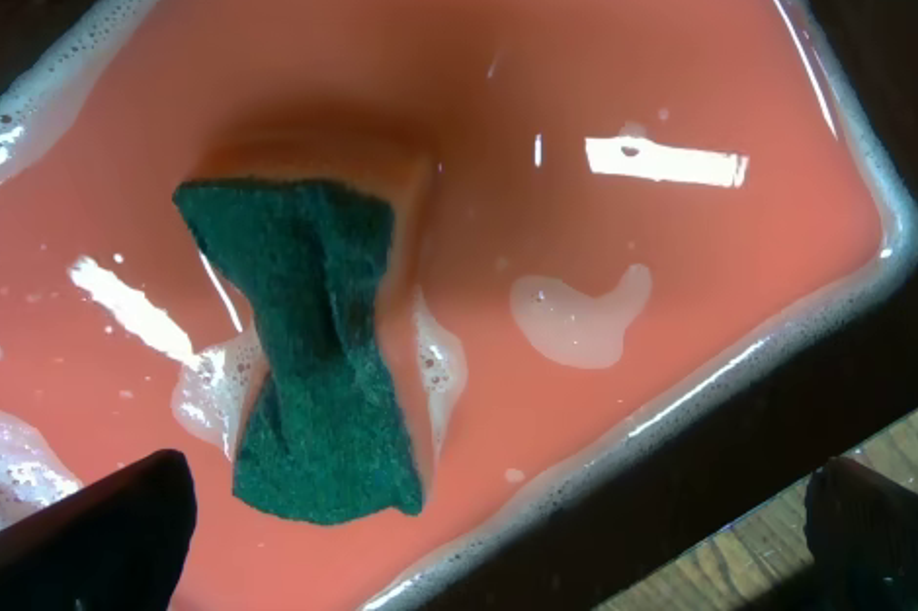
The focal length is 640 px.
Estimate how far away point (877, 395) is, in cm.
15.4
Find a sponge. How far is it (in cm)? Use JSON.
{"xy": [297, 207], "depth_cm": 12.9}
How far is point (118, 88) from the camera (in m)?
0.140
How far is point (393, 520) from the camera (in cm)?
19.1
